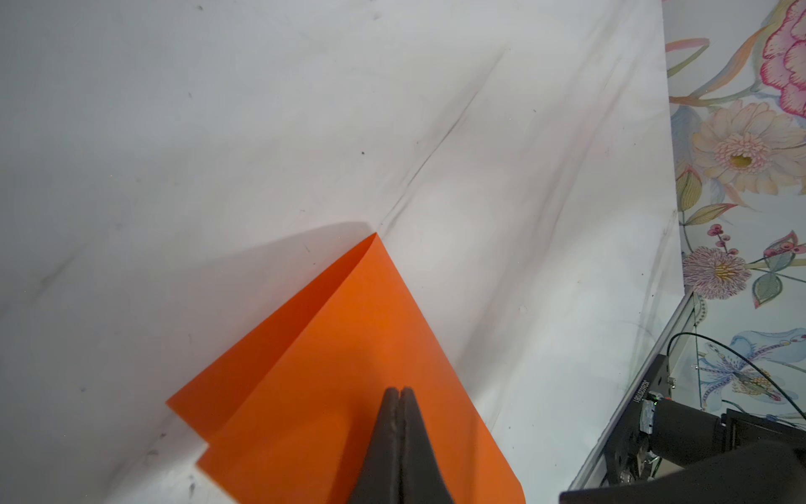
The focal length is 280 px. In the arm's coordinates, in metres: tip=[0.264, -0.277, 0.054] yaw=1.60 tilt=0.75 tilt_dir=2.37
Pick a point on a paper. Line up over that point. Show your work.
Paper: at (349, 371)
Going straight down, the gripper lands at: (363, 382)
Error right in the picture ≈ -0.006 m
Error up in the picture ≈ 0.005 m
Picture right, in the arm's axes = (cos(yaw), sin(yaw)) = (cos(1.60), sin(1.60)) = (-0.029, 1.000)
Picture up, in the arm's axes = (-sin(yaw), cos(yaw)) = (-1.000, -0.029)
Move = error right × picture right + error up × picture up = -0.006 × (-0.029, 1.000) + 0.005 × (-1.000, -0.029) = (-0.005, -0.006) m
Goal = tip + move = (0.264, -0.277) + (-0.005, -0.006) = (0.259, -0.283) m
Distance to move = √((-0.005)² + (-0.006)²) = 0.008 m
Lined up already (within 0.02 m)? 0.008 < 0.02, so yes
